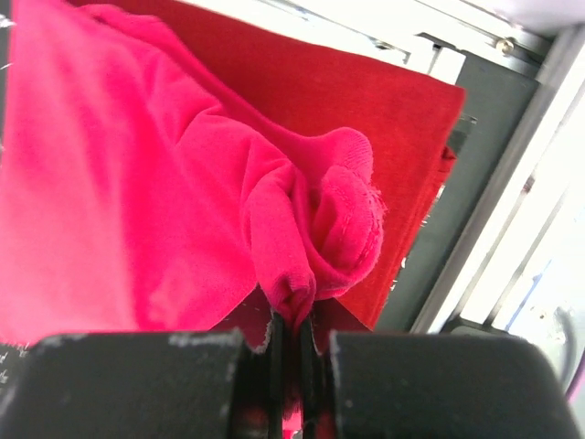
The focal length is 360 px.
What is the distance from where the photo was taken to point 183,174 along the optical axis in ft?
0.62

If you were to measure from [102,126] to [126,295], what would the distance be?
0.316 ft

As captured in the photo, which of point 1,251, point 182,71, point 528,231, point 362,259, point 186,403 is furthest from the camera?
point 528,231

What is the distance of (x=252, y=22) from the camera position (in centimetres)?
22.1

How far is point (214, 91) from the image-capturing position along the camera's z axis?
195 millimetres

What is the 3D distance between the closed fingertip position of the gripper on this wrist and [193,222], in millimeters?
75

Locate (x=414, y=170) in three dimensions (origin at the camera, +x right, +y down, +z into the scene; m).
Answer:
(0.074, -0.033, 0.224)

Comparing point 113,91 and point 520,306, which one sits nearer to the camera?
point 113,91

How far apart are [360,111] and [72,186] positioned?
175 millimetres

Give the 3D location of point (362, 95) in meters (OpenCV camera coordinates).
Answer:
(0.039, -0.074, 0.208)

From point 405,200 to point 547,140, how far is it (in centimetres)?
10.9

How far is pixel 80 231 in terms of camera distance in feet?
0.70

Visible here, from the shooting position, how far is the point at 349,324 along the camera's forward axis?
0.277 ft

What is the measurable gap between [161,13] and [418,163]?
0.17 m

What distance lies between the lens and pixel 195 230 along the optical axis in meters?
0.20

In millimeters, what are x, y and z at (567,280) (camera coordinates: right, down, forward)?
(211, 44, 276)

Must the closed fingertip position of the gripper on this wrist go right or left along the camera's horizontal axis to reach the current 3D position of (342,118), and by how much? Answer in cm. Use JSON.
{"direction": "right", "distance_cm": 2.9}

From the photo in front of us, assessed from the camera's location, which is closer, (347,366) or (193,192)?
(347,366)

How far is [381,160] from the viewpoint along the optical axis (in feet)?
0.72

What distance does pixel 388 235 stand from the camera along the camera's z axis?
23.8 centimetres

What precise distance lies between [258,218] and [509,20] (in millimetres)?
231

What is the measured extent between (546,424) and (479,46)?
267 millimetres

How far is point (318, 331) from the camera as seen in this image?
3.10 inches

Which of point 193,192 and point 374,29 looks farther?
point 374,29

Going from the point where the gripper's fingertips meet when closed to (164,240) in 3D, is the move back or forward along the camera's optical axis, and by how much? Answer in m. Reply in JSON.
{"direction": "forward", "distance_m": 0.053}

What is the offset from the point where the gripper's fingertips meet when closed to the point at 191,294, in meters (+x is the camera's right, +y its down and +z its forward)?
(-0.056, 0.020, 0.048)

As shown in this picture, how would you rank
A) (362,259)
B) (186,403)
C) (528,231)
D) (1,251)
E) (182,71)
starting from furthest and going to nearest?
1. (528,231)
2. (1,251)
3. (182,71)
4. (362,259)
5. (186,403)
